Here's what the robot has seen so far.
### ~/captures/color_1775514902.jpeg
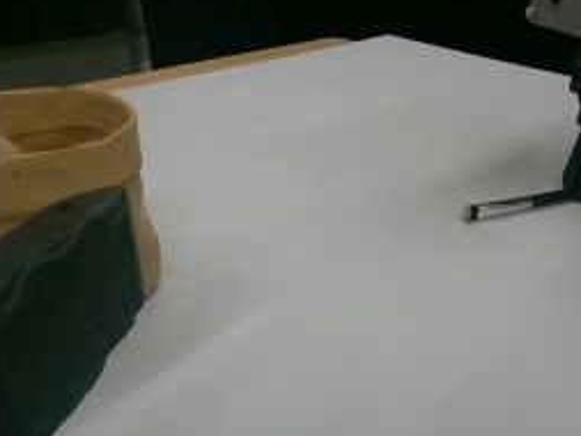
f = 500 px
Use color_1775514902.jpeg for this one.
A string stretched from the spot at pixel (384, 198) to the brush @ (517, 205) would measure 3.2 in.
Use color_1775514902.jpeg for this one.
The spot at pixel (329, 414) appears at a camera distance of 6.6 in.
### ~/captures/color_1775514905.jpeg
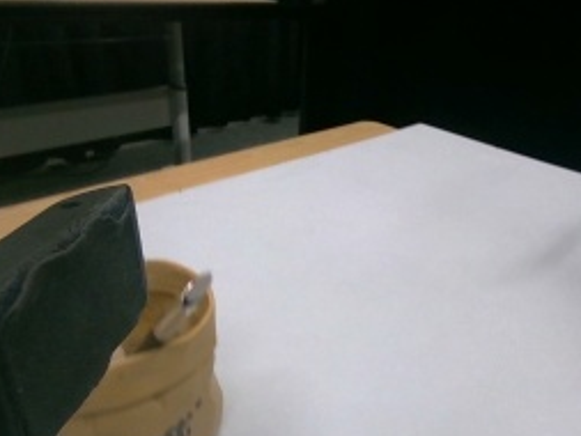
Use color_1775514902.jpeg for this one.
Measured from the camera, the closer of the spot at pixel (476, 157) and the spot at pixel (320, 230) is the spot at pixel (320, 230).
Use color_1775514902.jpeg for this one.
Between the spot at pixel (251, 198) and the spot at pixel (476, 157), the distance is 6.7 in.
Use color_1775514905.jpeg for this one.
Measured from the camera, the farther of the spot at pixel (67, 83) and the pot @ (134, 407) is the spot at pixel (67, 83).
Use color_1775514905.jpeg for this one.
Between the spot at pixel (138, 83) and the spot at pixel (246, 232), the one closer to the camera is the spot at pixel (246, 232).
